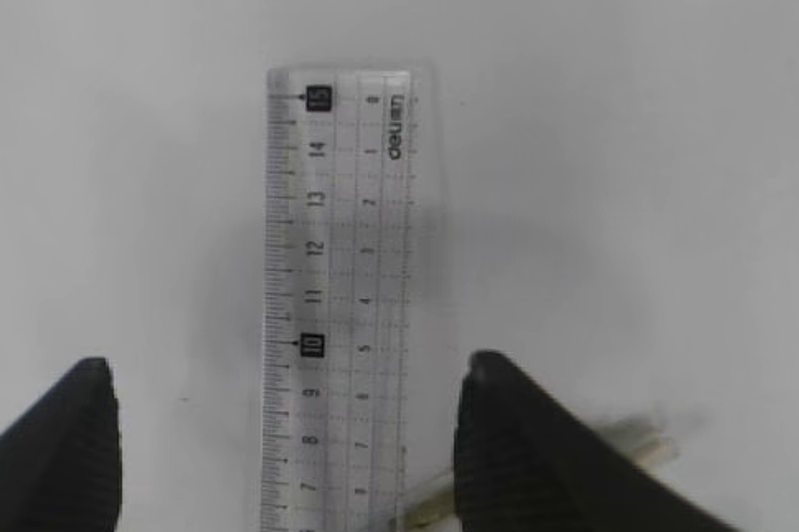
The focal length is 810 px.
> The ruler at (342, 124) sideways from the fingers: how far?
About 1.3 centimetres right.
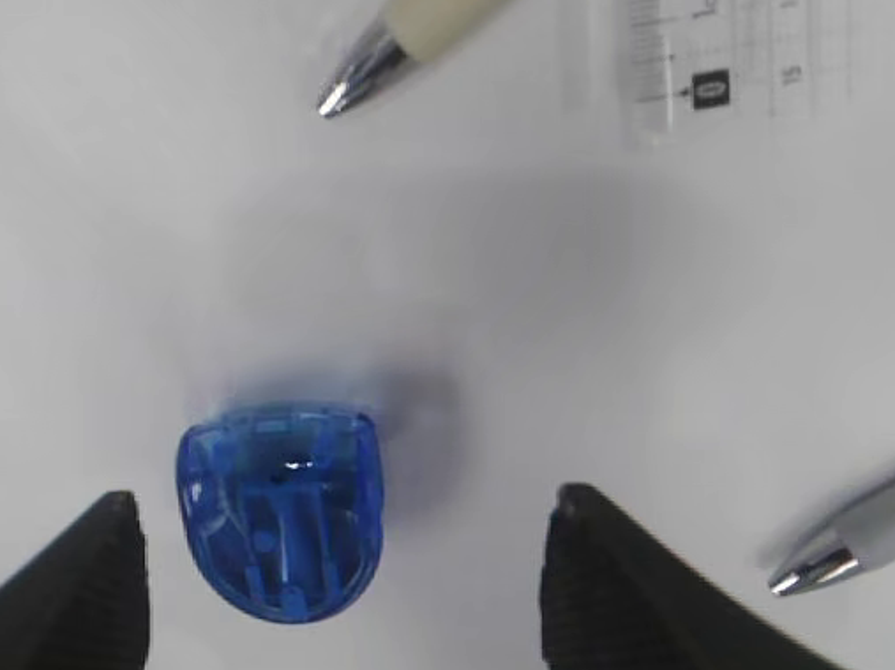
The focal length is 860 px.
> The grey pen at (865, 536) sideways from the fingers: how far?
About 9.8 centimetres right.
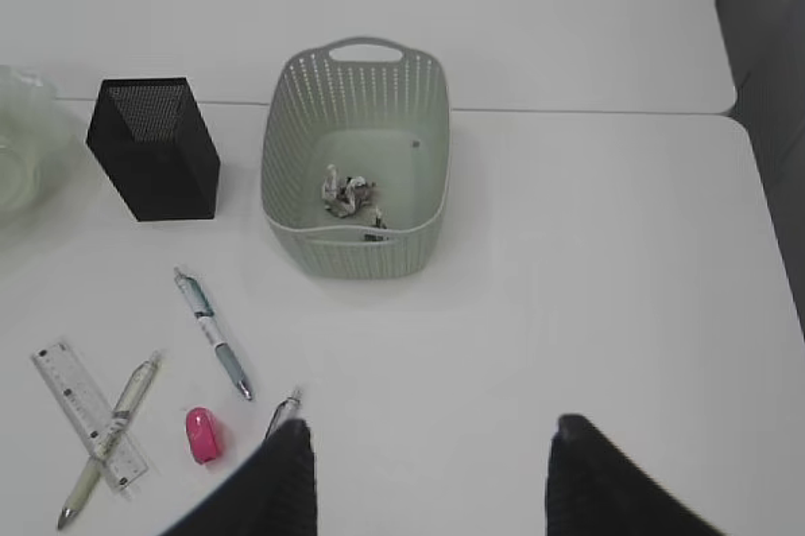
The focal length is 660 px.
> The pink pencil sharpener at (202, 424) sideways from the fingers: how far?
About 16.3 centimetres left.
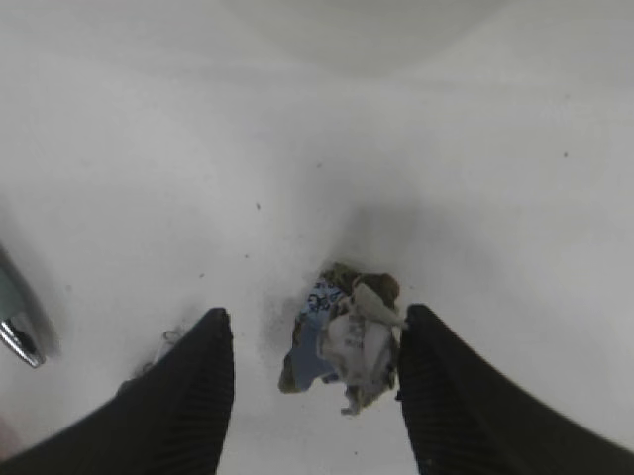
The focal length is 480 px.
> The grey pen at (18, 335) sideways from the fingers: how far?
About 8.4 centimetres left.
